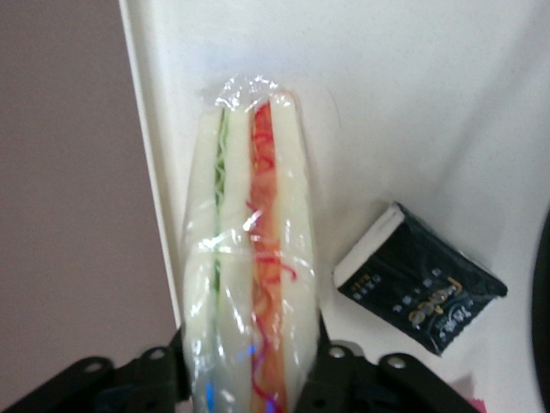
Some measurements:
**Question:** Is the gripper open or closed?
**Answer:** The gripper's fingers are partly open, on either side of the wrapped sandwich.

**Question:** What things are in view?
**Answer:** Wrapped sandwich, black packet, white surface, black gripper

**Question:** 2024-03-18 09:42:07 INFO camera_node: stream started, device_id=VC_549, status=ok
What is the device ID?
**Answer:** VC_549

**Question:** Identify the one closer to the camera: the sandwich at (x=249, y=258) or the black packet at (x=418, y=280). Answer in JSON.
**Answer:** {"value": "sandwich"}

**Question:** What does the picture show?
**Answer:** A black gripper is at a wrapped sandwich on a white surface, with a small black packet lying to the right.

**Question:** How much larger is the depth of the surface at (x=147, y=151) than that of the surface at (x=229, y=354) in millimeters? Roughly is fine. Answer in JSON.
**Answer:** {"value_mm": 71}

